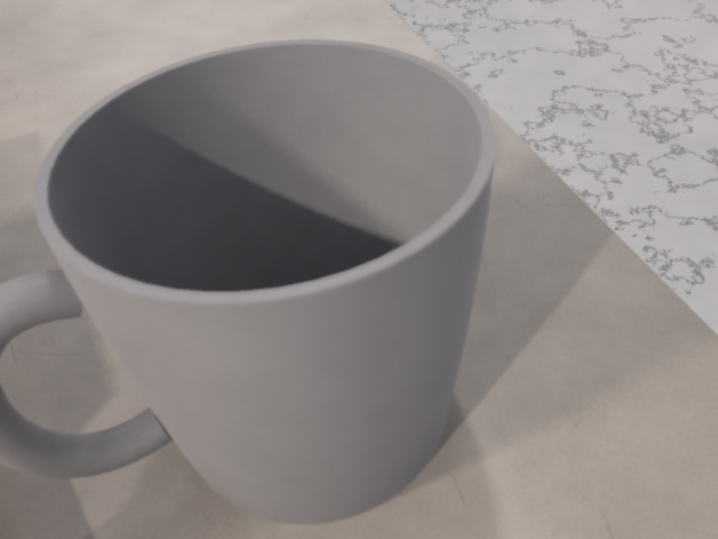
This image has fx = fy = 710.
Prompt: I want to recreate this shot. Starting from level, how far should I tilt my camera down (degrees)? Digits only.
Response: 43

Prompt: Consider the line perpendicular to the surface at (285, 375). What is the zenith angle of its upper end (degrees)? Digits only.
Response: 86

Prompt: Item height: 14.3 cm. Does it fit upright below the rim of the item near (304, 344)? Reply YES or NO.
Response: NO

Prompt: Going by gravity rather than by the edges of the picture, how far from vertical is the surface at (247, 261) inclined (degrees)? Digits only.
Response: 7

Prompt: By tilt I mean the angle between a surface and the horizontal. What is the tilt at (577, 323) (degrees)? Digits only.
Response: 0

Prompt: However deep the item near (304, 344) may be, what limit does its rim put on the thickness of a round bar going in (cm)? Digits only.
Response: 8.5

